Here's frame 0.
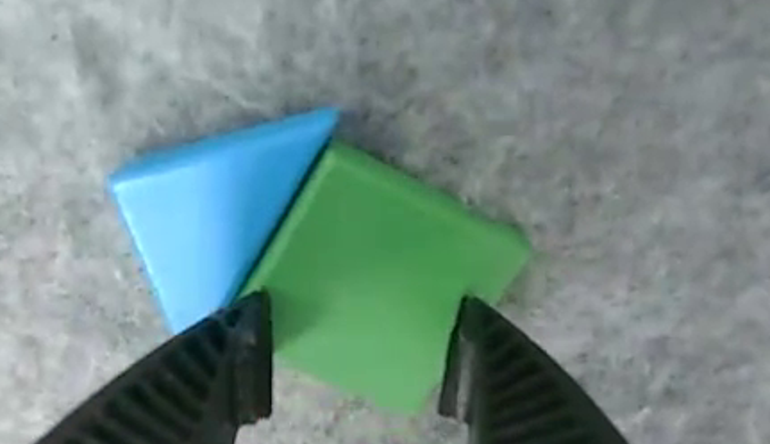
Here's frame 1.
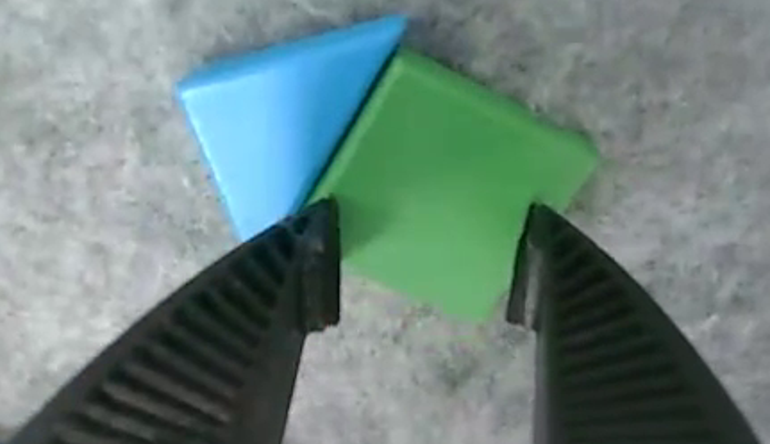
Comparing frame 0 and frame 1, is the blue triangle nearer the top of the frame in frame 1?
Yes.
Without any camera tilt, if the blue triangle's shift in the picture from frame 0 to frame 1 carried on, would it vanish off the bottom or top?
Top.
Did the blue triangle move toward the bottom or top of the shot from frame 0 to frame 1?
Top.
